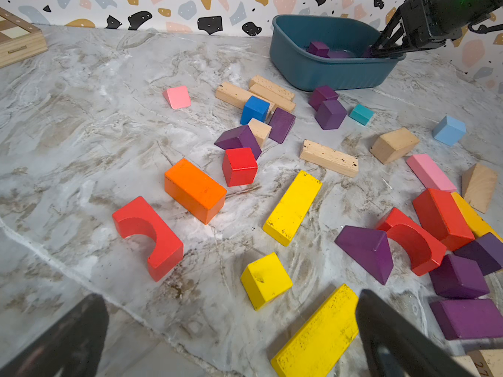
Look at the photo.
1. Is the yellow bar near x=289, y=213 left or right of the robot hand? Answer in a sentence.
The yellow bar near x=289, y=213 lies to the gripper's right.
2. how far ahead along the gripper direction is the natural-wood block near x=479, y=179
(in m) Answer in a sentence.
In the pointing direction, the distance still to close between the jaws and the natural-wood block near x=479, y=179 is 0.232m.
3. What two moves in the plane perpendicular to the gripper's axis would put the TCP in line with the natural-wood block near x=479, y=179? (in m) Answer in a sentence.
To line the gripper up with the natural-wood block near x=479, y=179 in its own frame, it should move 0.339m to the right and 0.086m down.
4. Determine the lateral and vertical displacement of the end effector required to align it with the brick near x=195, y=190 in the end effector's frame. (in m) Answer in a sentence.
Aligning the claw with the brick near x=195, y=190 in gripper coordinates takes 0.034m to the left and 0.038m down.
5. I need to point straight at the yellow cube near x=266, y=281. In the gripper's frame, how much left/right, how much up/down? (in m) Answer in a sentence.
The in-plane displacement from the gripper axis to the yellow cube near x=266, y=281 amounts to 0.027m to the right and 0.075m down.
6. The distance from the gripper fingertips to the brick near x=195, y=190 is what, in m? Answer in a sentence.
The brick near x=195, y=190 sits 0.142m from the gripper's fingertips.
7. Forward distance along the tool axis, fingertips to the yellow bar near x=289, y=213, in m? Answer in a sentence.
The axial distance from the jaws to the yellow bar near x=289, y=213 is 0.138m.
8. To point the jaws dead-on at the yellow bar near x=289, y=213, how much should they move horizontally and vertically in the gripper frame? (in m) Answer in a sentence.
In the gripper's own frame, pointing the fingers straight at the yellow bar near x=289, y=213 calls for a shift of 0.057m to the right and 0.068m down.
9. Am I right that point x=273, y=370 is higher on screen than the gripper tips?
No.
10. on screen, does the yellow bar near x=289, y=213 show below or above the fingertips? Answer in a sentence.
The yellow bar near x=289, y=213 appears above the fingertips in the shot.
